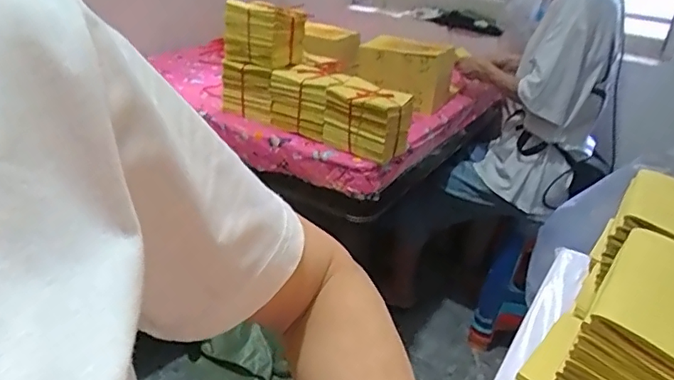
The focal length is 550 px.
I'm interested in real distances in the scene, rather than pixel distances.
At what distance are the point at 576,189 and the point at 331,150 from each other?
747 mm

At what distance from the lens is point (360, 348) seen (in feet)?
0.964

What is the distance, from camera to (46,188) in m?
0.188

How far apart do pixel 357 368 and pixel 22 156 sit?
184 mm

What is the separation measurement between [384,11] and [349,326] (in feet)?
7.010

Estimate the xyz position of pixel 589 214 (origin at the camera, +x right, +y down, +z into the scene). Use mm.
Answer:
(620, 60, 1343)

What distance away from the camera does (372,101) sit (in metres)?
1.166

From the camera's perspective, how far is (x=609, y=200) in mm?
1279

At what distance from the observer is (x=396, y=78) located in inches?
59.97

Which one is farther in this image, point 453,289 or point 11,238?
point 453,289

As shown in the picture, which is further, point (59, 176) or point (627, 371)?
point (627, 371)

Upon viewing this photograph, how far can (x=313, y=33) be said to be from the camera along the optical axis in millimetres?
1567

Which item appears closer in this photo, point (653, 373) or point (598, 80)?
point (653, 373)

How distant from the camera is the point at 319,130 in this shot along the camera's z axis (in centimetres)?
126.6

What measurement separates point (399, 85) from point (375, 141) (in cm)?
38.5

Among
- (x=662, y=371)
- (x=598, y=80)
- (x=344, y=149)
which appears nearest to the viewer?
(x=662, y=371)

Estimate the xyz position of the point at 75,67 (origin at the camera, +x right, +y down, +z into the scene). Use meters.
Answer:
(-0.096, -0.045, 0.202)

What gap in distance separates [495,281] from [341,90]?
1003 millimetres

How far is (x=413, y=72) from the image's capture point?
1.498 m

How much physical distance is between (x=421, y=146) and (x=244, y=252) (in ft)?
3.932

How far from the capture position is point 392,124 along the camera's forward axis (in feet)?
3.886

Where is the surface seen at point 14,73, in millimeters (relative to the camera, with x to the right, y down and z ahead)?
(-110, -40, 187)

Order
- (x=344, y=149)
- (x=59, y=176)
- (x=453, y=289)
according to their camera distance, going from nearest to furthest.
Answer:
(x=59, y=176) < (x=344, y=149) < (x=453, y=289)
